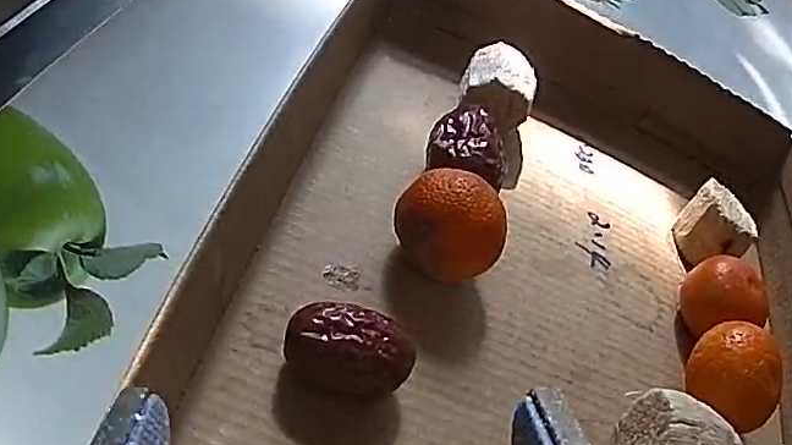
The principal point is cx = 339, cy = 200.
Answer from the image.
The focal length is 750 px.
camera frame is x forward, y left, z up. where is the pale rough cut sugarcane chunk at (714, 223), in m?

(0.256, -0.139, -0.007)

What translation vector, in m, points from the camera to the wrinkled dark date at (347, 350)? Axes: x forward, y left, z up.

(0.175, -0.001, -0.034)

